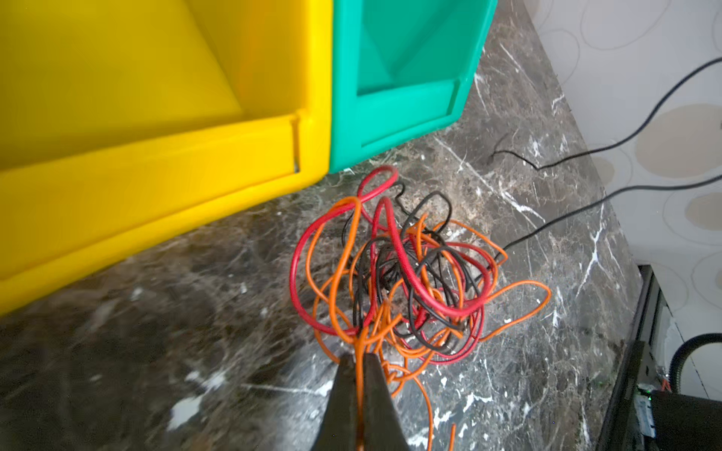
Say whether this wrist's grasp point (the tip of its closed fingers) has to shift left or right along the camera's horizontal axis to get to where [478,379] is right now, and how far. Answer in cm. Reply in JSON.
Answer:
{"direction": "right", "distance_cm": 8.4}

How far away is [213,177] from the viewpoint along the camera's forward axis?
81 millimetres

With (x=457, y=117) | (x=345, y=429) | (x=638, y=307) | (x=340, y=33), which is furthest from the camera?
(x=638, y=307)

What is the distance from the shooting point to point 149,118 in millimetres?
106

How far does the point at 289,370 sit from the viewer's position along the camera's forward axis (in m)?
0.114

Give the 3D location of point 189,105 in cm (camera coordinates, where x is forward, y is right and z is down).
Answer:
(11.6, -7.7, -5.2)

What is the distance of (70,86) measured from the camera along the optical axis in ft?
0.312

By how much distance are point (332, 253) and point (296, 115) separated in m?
0.070

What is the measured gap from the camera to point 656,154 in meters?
0.425

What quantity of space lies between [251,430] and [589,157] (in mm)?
576

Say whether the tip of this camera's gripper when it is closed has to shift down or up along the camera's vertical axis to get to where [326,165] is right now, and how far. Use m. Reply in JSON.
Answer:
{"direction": "up", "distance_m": 0.075}

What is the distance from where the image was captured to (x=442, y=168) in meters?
0.209

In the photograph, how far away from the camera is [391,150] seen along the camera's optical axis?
0.598 ft

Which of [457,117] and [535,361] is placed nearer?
[457,117]

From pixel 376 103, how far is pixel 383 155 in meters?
0.062

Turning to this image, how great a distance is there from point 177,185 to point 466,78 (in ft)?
0.555

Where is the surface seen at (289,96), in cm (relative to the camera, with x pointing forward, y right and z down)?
(9.7, -2.6, -4.6)

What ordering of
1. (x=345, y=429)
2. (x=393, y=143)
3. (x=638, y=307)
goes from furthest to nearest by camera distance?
(x=638, y=307), (x=393, y=143), (x=345, y=429)

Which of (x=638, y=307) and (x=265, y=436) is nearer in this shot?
(x=265, y=436)

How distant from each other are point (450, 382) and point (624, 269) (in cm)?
42.3

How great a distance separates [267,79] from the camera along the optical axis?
10.5 centimetres

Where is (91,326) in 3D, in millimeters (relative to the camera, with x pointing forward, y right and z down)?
(86, -91, 32)

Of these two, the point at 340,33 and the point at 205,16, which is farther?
the point at 205,16

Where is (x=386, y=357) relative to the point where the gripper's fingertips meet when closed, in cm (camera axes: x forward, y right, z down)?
(4.6, 1.7, 1.8)

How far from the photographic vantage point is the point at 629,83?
42.5 centimetres

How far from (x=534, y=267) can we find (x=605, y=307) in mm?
162

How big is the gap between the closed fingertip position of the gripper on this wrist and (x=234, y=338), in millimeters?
53
